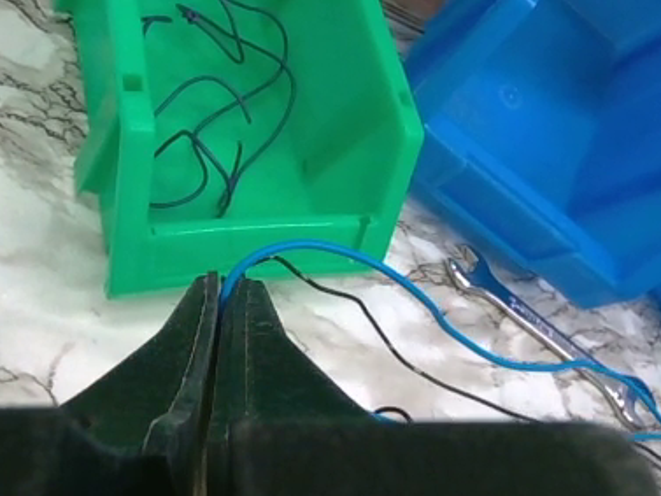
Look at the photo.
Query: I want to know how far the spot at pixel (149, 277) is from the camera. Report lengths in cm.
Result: Close to 24.0 centimeters.
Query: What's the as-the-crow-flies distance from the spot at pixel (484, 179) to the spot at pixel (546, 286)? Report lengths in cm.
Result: They're about 10.3 centimeters apart.
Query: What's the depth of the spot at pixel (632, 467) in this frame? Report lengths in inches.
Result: About 1.4 inches.
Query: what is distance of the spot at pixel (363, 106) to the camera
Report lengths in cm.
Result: Roughly 28.7 centimeters.
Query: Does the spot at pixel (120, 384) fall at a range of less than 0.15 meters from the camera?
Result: yes
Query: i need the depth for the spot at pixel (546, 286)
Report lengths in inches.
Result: Its depth is about 15.8 inches.
